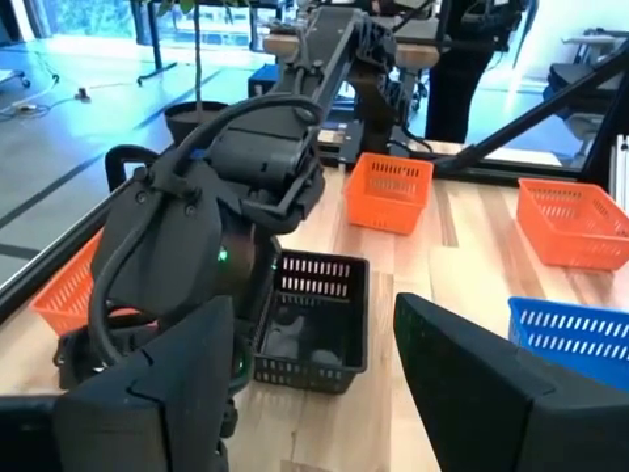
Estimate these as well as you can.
Prompt: How far from the camera would you say the red-orange basket at (62, 300) is (centimeters)? Answer in a sentence.
Response: From the lens, the red-orange basket at (62, 300) is about 42.4 centimetres away.

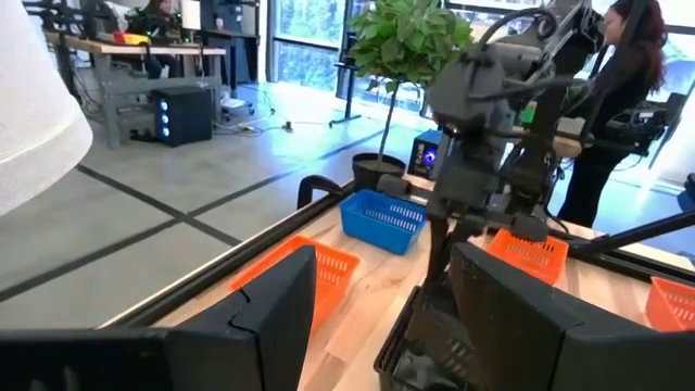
Prompt: How far from the camera would you say the orange basket at (337, 266) is (centimeters)? Answer in a sentence.
Response: From the lens, the orange basket at (337, 266) is about 52.3 centimetres away.

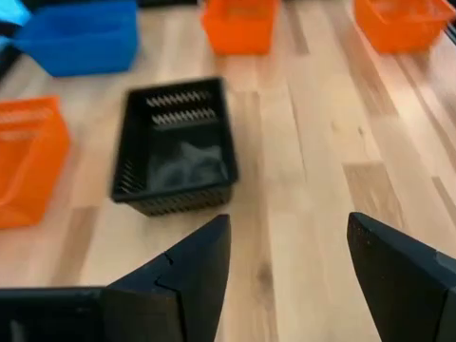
Prompt: How far from the camera would you say the orange basket at (11, 138) is (centimeters)? Answer in a sentence.
Response: From the lens, the orange basket at (11, 138) is about 38.2 centimetres away.

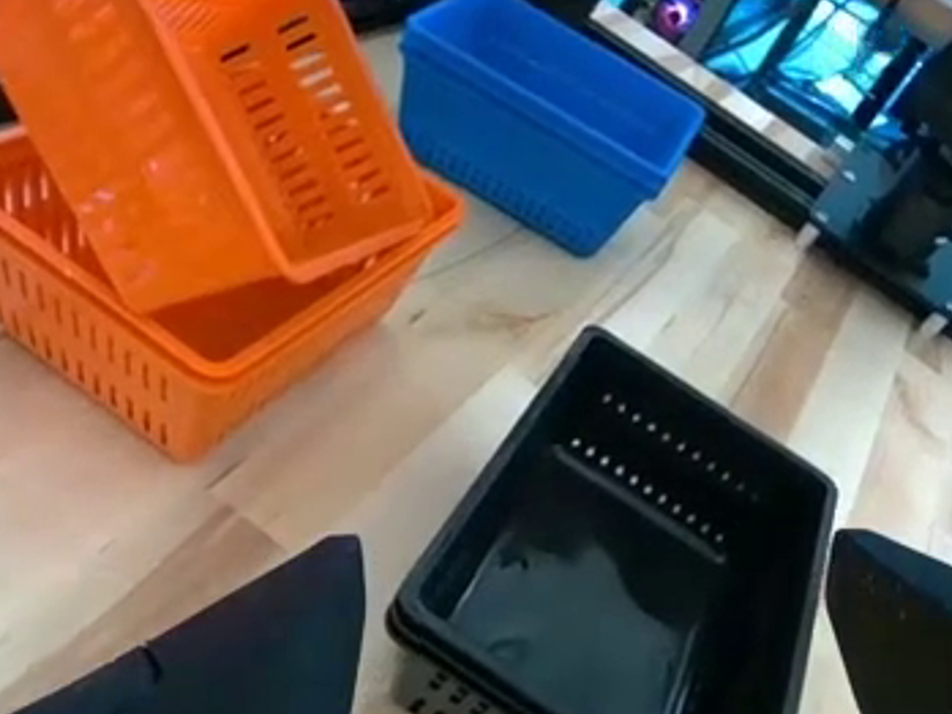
Prompt: How far from the camera would you say the black basket at (601, 617) is (centimeters)? Answer in a sentence.
Response: From the lens, the black basket at (601, 617) is about 31.8 centimetres away.

